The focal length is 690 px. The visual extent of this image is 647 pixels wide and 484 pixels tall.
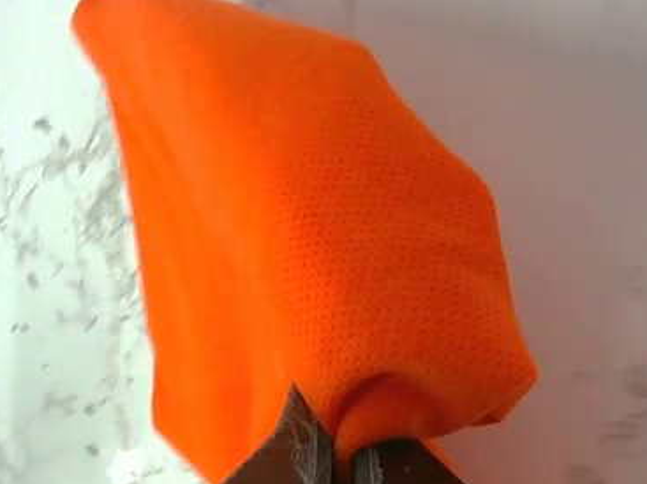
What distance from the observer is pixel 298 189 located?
4.86 inches

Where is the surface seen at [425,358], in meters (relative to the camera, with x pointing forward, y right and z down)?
(0.104, 0.016, 0.018)

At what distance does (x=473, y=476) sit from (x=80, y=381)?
242 mm

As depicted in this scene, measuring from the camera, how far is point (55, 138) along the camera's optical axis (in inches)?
14.75

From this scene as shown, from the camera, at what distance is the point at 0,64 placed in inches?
15.63

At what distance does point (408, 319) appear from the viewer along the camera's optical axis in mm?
106

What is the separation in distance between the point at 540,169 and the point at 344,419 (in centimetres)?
13.9

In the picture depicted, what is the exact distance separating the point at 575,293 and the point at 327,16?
5.33 inches

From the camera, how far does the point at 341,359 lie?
0.348 feet

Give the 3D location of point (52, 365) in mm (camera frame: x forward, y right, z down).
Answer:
(408, -160, 73)

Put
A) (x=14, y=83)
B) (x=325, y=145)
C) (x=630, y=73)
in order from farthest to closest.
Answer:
(x=14, y=83) > (x=630, y=73) > (x=325, y=145)

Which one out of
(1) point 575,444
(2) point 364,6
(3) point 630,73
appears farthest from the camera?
(2) point 364,6

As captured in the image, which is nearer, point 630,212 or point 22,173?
point 630,212

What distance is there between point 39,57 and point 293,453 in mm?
337

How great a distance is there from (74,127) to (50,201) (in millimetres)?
48

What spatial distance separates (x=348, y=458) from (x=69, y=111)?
1.028ft

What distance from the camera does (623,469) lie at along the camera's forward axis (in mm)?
212

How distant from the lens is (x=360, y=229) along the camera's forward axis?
115mm

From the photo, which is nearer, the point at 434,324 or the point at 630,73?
the point at 434,324

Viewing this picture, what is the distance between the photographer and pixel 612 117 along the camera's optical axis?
0.204 meters

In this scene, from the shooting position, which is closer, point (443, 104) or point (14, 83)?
point (443, 104)

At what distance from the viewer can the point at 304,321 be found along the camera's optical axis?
4.41 inches

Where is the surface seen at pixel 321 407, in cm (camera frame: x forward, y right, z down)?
(10.8, 0.0, 2.6)
